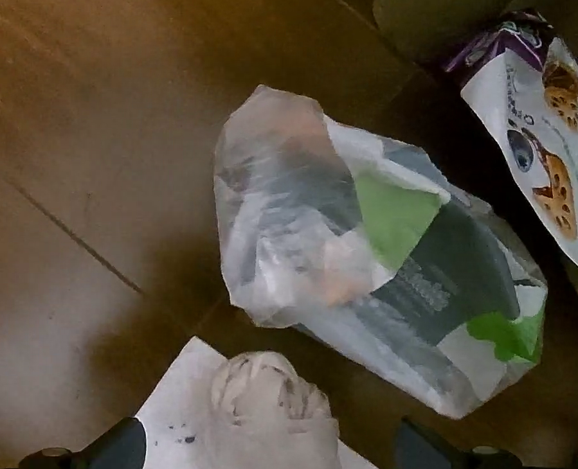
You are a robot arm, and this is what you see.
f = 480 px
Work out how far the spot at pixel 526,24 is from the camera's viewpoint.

roughly 16.1 cm

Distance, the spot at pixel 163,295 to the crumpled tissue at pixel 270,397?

roughly 5.4 cm

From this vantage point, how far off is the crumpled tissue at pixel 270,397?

roughly 15.4 cm

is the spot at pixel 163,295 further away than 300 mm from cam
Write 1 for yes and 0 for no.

0

